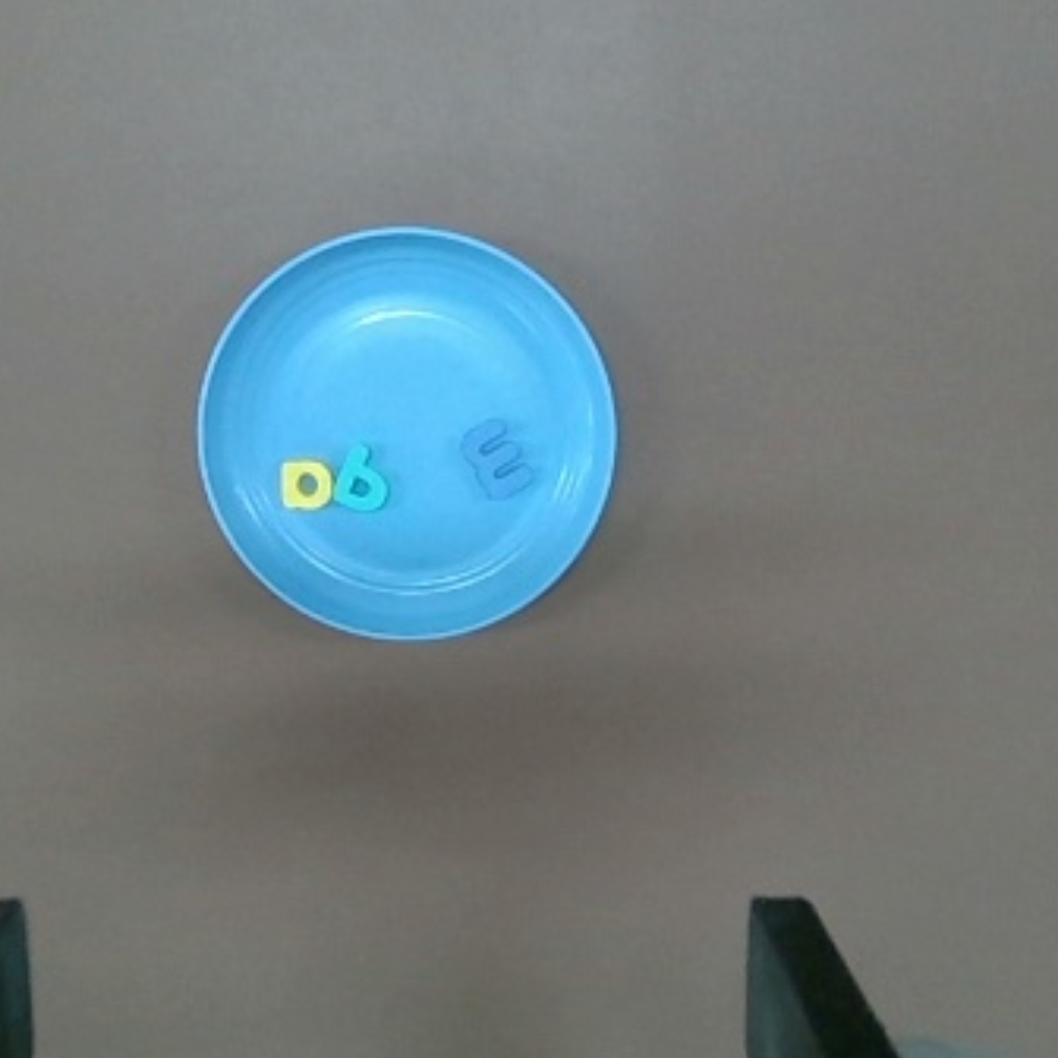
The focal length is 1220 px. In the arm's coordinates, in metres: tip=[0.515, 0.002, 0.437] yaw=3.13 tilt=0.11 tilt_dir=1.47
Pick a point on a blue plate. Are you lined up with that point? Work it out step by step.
Blue plate: pixel (407, 401)
Going straight down, the gripper lands at: (456, 416)
Gap right in the image ≈ -0.023 m
Gap up in the image ≈ 0.008 m
Image right, in the arm's axes = (cos(yaw), sin(yaw)) = (cos(3.13), sin(3.13)) = (-1.000, 0.012)
Image up, in the arm's axes = (-sin(yaw), cos(yaw)) = (-0.012, -1.000)
Move = gap right · image right + gap up · image up = -0.023 · (-1.000, 0.012) + 0.008 · (-0.012, -1.000) = (0.023, -0.008) m
Goal = tip + move = (0.515, 0.002) + (0.023, -0.008) = (0.538, -0.006) m
Distance to move = √(0.023² + (-0.008)²) = 0.024 m
Lined up (within 0.02 m)? 0.024 ≥ 0.02, so no
